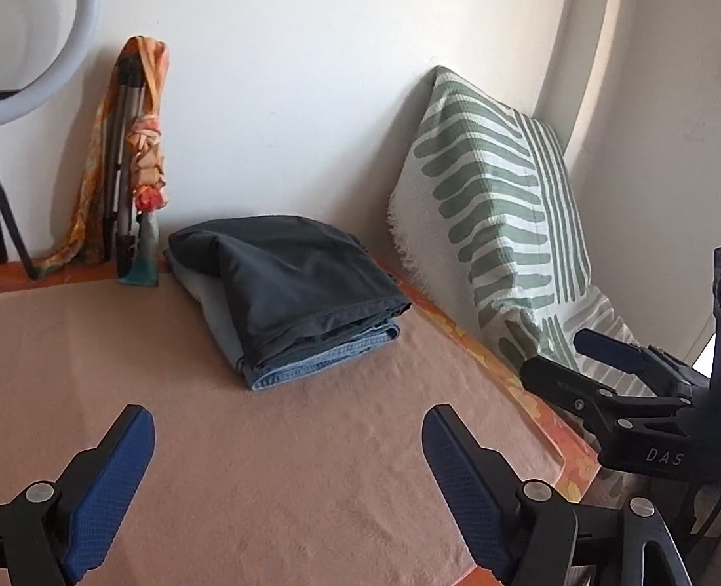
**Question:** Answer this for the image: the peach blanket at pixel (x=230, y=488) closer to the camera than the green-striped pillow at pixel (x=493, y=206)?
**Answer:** yes

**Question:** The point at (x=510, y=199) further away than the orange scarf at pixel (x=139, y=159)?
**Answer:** yes

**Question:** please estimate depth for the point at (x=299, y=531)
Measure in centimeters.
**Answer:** 27.6 cm

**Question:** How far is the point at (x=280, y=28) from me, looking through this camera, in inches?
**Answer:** 18.3 in

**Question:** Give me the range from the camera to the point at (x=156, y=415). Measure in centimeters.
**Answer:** 31.2 cm

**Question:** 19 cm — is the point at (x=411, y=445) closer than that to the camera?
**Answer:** no

